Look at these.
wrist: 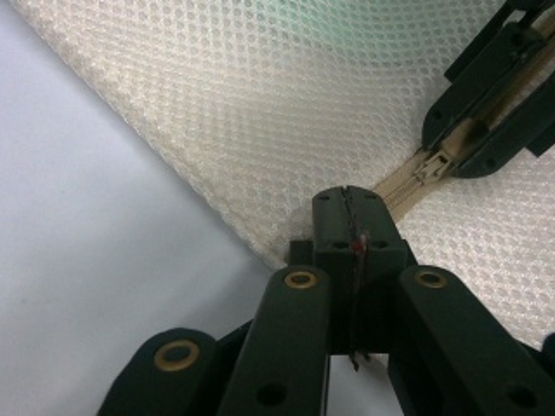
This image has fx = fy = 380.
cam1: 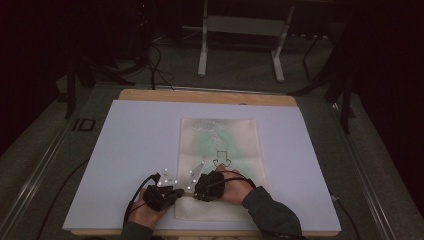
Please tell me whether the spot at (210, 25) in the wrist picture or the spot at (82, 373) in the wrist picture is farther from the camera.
The spot at (210, 25) in the wrist picture lies farther out.

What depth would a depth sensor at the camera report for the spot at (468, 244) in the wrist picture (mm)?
I'd estimate 114 mm.

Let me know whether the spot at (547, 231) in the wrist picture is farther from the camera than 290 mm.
no

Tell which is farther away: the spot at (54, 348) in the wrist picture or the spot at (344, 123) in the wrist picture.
The spot at (344, 123) in the wrist picture is the farther one.

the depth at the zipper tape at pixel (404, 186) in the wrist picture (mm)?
The camera is 121 mm from the zipper tape at pixel (404, 186) in the wrist picture.

